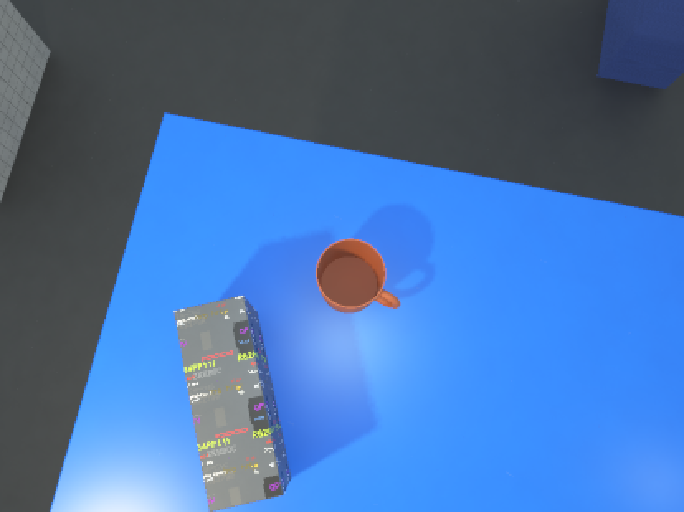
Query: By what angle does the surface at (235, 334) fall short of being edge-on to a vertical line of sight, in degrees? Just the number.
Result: 90
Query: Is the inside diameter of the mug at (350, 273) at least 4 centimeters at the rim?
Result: yes
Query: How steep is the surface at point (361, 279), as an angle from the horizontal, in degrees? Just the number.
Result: 0
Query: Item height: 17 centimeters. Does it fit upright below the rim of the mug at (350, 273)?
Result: no
